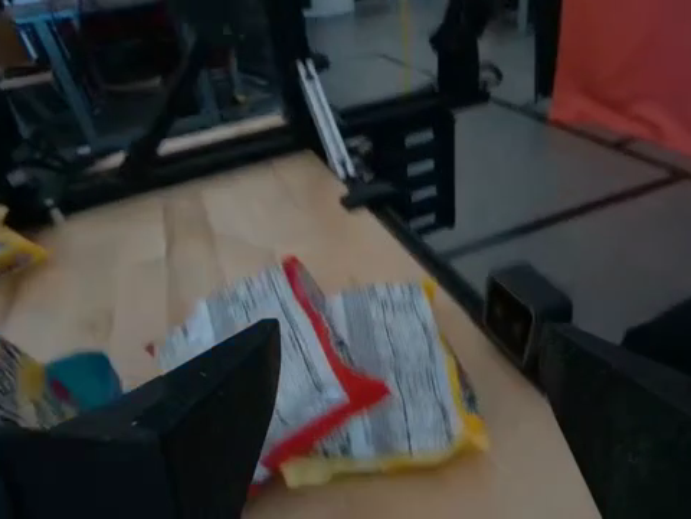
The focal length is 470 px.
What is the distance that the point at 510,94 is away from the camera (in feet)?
10.598

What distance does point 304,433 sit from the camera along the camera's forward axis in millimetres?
227

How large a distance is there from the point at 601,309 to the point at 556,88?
192.1 cm

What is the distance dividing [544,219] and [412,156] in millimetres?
1433

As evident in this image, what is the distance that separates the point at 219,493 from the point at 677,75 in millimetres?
2851

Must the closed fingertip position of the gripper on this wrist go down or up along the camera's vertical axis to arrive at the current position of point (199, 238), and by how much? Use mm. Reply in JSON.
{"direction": "up", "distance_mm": 41}

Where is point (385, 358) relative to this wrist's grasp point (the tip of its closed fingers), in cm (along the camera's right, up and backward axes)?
(0.5, -3.4, -14.5)

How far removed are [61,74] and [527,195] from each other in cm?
234.7

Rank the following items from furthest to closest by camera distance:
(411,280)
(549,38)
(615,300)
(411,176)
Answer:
(549,38)
(615,300)
(411,176)
(411,280)

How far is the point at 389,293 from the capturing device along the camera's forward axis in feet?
0.954

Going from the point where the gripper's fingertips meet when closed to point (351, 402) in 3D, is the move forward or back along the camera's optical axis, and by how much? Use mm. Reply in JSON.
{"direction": "forward", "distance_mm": 119}

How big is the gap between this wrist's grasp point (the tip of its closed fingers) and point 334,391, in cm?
13.1

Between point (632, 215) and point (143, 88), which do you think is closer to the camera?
point (632, 215)

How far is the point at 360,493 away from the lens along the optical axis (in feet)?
0.767

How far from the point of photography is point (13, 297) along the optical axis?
434 millimetres

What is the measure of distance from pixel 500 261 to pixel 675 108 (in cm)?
144.1

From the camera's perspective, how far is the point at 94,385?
24.3cm

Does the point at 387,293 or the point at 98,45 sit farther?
the point at 98,45

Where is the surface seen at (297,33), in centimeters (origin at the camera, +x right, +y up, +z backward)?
(-5.6, 26.5, -55.3)

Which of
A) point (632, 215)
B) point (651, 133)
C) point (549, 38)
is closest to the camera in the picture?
point (632, 215)

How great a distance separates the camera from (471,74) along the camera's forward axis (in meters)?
0.665

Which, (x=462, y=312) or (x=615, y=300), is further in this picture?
(x=615, y=300)

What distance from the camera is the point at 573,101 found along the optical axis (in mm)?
2757

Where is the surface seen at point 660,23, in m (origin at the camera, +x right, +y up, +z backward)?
(1.543, 1.155, -2.174)

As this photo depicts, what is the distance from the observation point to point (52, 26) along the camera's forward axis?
229.6 cm

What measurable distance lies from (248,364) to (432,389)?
175 millimetres

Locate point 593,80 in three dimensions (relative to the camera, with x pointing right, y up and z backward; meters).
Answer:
(1.433, 1.033, -2.587)
